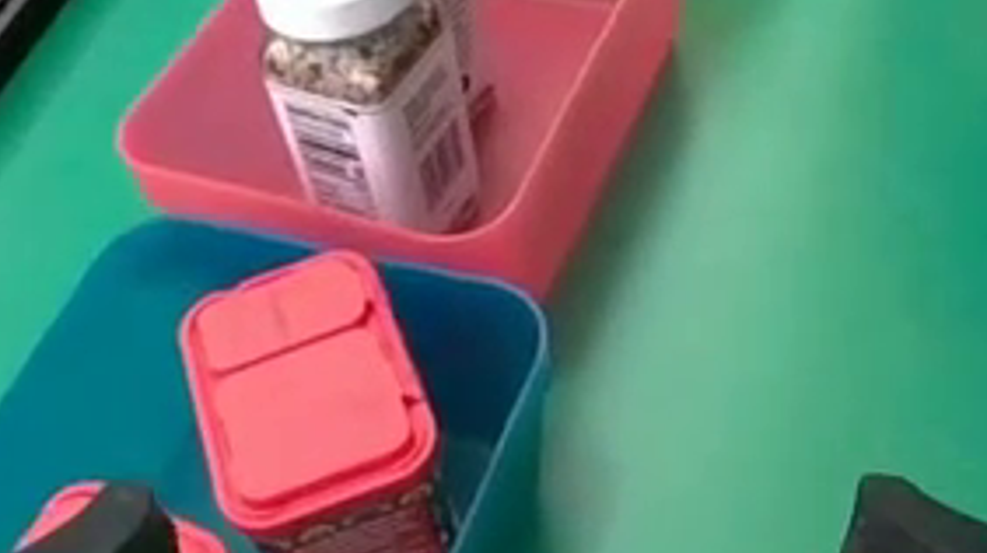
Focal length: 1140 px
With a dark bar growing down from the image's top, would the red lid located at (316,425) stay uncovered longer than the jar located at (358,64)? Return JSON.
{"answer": "yes"}

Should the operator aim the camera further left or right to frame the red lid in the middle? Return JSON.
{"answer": "left"}

